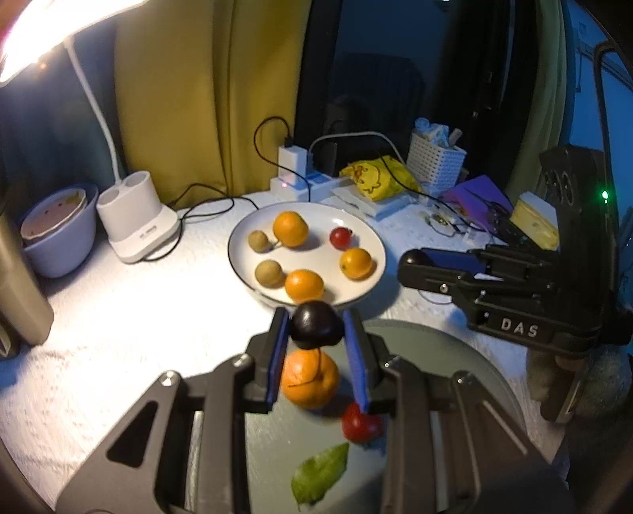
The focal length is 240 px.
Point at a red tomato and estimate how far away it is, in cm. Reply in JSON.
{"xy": [361, 429], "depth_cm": 12.8}
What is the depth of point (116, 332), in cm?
17.2
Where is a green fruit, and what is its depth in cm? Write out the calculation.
Location: (269, 273)
Endpoints: (266, 260), (271, 287)
Apparent size = √((271 - 266)² + (287 - 260)²) = 27 px
Actual size ≈ 2.7 cm
Depth = focal length · actual size / apparent size = 240 · 2.7 / 27 = 24.0 cm
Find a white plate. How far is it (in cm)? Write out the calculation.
Location: (317, 256)
Endpoints: (228, 254), (385, 255)
Apparent size = √((385 - 228)² + (255 - 254)²) = 157 px
Actual size ≈ 17.3 cm
Depth = focal length · actual size / apparent size = 240 · 17.3 / 157 = 26.4 cm
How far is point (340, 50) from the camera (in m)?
0.343
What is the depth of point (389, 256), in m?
0.310
